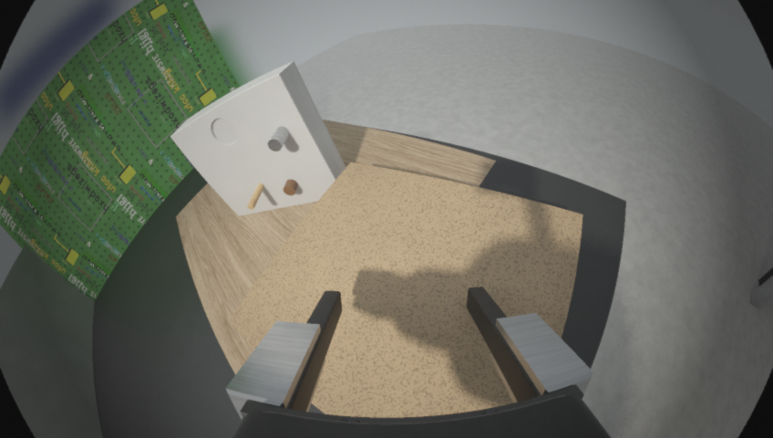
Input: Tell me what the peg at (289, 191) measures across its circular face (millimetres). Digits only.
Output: 16
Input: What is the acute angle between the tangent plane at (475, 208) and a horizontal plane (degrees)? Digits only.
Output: 0
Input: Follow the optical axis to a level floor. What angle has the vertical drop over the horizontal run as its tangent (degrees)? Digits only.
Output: 48
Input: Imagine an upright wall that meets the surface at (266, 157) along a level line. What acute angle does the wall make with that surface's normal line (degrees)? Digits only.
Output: 90
